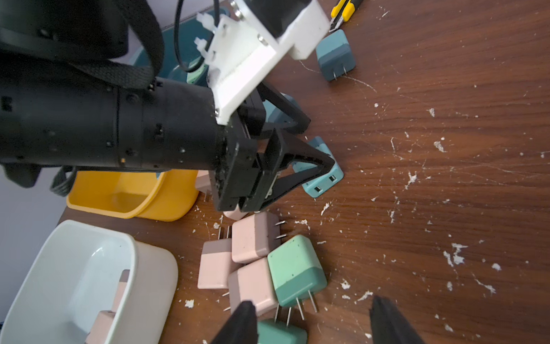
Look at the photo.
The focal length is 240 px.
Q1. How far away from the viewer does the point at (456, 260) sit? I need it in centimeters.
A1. About 16.9 centimeters

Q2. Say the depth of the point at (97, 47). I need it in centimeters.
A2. About 13.1 centimeters

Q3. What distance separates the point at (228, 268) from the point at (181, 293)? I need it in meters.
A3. About 0.099 meters

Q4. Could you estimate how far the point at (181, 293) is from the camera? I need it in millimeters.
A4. About 314 millimeters

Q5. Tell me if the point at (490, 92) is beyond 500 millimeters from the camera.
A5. No

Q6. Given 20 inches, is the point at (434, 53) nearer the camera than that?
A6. Yes

